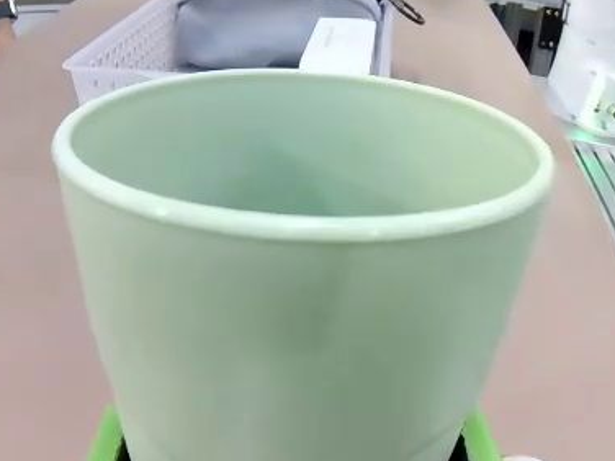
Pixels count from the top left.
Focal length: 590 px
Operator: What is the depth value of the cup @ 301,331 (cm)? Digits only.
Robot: 7.2
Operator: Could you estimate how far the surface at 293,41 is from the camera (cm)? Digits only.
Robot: 52.2
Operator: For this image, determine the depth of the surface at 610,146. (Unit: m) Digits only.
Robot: 0.786
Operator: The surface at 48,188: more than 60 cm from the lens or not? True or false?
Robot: false
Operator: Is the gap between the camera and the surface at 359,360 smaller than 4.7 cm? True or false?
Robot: false
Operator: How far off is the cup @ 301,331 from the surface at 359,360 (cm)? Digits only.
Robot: 1.0
